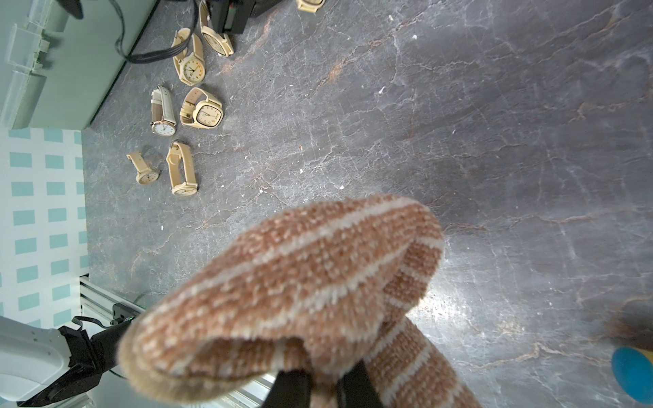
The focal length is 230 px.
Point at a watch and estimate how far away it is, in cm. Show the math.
Position in the image: (164, 125)
Edges: (163, 87), (163, 135)
Apparent size = 135 - 87 = 48 px
Physical size ≈ 7.2 cm
Depth = focal length × physical size / apparent size = 230 × 7.2 / 48 = 34.5 cm
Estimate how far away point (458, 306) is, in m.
0.197
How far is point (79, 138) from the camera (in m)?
0.589
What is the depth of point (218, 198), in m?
0.333
